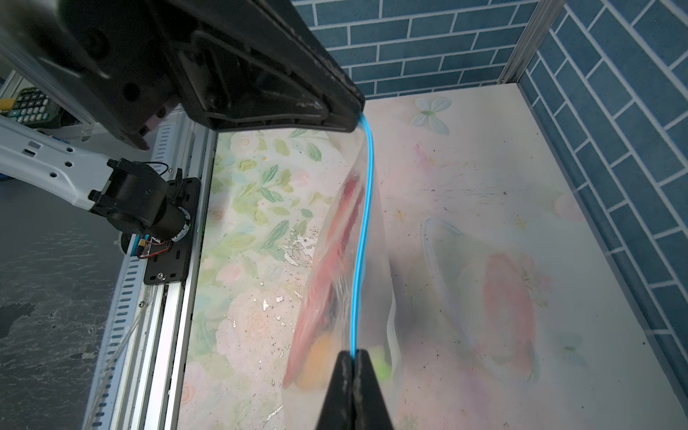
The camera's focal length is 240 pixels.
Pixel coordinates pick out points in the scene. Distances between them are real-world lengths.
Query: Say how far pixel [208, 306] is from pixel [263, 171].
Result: That's roughly 25.9cm.
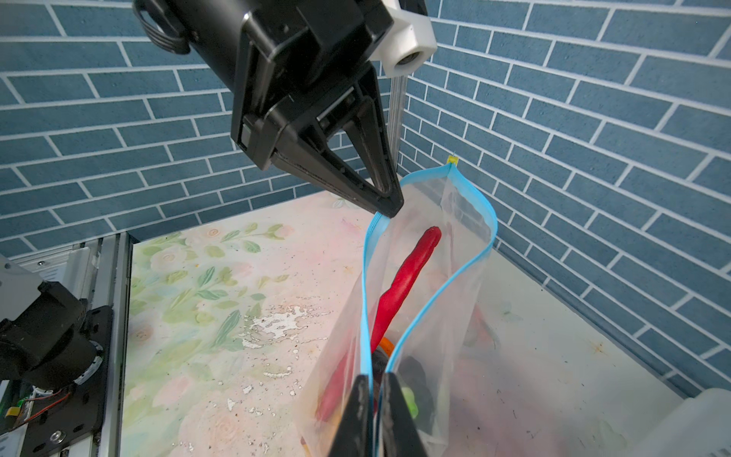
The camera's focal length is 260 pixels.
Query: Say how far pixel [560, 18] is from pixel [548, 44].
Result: That's roughly 3.3cm.
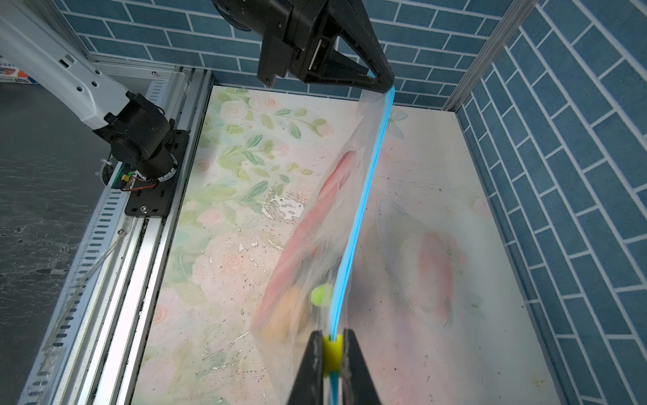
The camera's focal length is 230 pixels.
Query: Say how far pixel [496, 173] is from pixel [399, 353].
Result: That's roughly 49.1cm.
